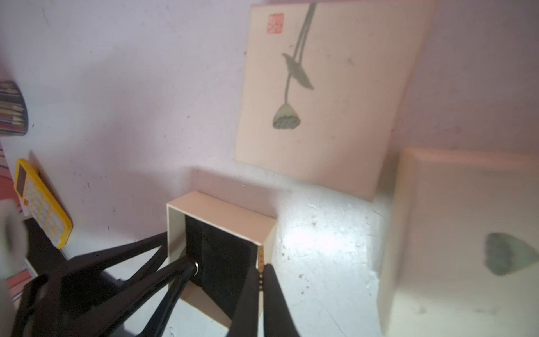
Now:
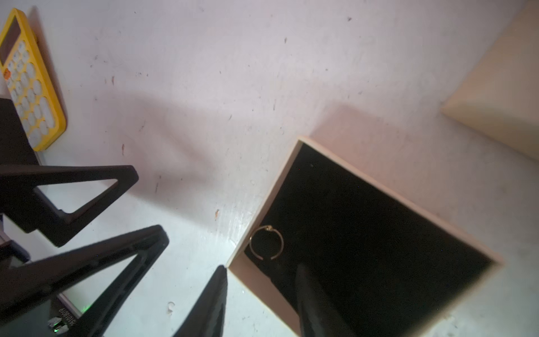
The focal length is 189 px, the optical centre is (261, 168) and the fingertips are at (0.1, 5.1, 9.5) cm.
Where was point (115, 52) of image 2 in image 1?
[84, 167]
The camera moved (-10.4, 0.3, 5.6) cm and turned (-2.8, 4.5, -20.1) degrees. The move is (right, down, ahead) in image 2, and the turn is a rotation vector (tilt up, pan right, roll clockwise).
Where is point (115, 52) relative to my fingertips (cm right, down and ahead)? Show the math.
Same point in image 1: (84, 167)
Lens distortion: small
With the camera's turn undone = (84, 167) rotated by (2.8, -4.5, 20.1) degrees = (66, 88)
Shift in x = 66 - 115 = -49 px
Pixels from centre = 66 - 261 = -195 px
Depth = (focal length * move right - pixels from centre * move ahead) / shift = (189 * (-10.4) - (-195) * 5.6) / (-49) = (-1965.6 - (-1092)) / (-49) = -873.6 / (-49) = 17.8 cm
Right of the camera ≈ -13.8 cm
Down from the camera ≈ -10.2 cm
From the fingertips = (right, down, depth) - fingertips = (-13.8, -10.2, 17.8) - (0.1, 5.1, 9.5) = (-13.9, -15.3, 8.3) cm
Between the fingers? no
